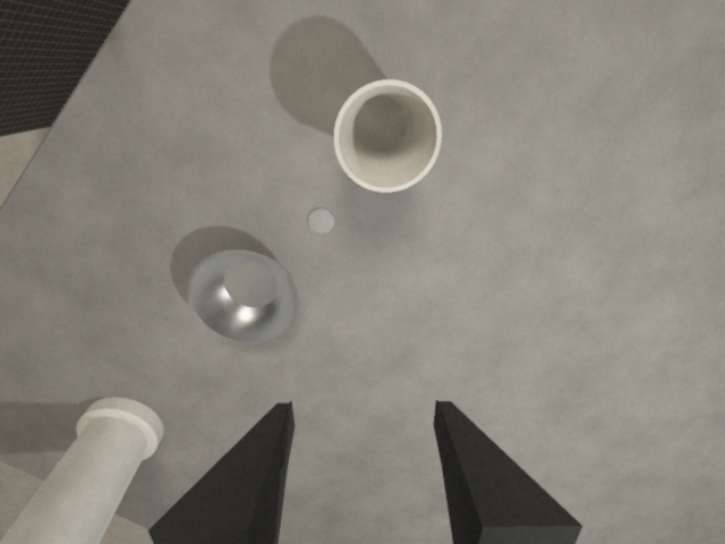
- measured depth of pixel (312, 536): 58.9 centimetres
- camera depth of pixel (667, 37): 30.0 centimetres
- distance from camera to the coin at (321, 220): 36.0 centimetres
- measured depth of the cup at (387, 135): 32.5 centimetres
- distance the coin at (321, 220) to the cup at (387, 135): 9.4 centimetres
